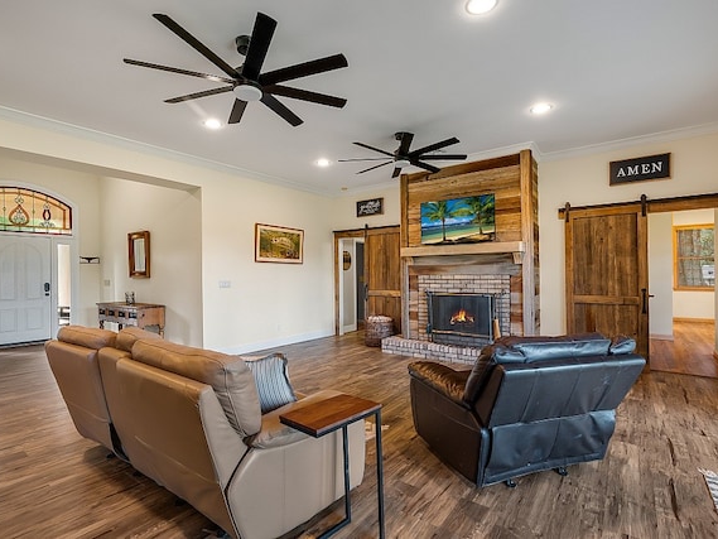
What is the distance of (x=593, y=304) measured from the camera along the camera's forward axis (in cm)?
530

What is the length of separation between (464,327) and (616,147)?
3134 mm

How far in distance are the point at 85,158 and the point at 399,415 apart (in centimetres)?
446

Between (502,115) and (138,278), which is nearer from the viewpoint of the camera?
(502,115)

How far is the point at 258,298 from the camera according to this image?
6.40 metres

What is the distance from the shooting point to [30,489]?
230 cm

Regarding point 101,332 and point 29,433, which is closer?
point 101,332

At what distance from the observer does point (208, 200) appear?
18.7 feet

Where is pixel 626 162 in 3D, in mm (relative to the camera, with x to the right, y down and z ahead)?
(3487, -1402, 5094)

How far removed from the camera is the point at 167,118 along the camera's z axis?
405 cm

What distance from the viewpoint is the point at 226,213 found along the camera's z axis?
234 inches

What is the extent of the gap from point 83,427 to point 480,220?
5.00 metres

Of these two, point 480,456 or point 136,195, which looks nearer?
point 480,456

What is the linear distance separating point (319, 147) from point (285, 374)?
3.56 meters

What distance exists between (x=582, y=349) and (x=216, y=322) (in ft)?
16.1

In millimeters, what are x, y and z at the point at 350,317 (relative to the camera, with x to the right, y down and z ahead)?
(-217, 1106, 8802)

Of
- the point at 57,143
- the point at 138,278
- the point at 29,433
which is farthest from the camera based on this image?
the point at 138,278

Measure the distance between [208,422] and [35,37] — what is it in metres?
3.03

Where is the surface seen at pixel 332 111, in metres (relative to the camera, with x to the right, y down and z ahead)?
(-0.28, -1.65, 4.00)

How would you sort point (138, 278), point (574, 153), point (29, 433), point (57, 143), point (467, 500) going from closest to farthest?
point (467, 500), point (29, 433), point (57, 143), point (574, 153), point (138, 278)

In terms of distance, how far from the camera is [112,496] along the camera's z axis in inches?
87.5

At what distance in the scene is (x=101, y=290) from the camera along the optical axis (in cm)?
784

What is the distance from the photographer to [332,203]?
799 centimetres
